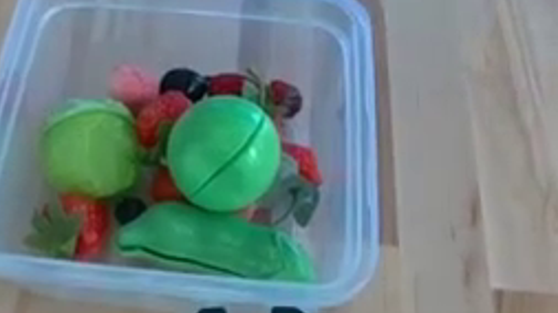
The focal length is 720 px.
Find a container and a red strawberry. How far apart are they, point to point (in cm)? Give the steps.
Container: at (100, 18), depth ≈ 39.9 cm
Red strawberry: at (168, 106), depth ≈ 34.8 cm
Gap in the image plane ≈ 6.9 cm
Depth gap = 39.9 − 34.8 = 5.1 cm
Total distance = √(gap in the image plane² + depth gap²) = √(6.9² + 5.1²) = 8.6 cm
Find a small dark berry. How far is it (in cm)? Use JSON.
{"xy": [129, 206], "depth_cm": 33.8}
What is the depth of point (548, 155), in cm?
38.3
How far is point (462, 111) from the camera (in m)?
0.397
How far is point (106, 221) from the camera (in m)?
0.344
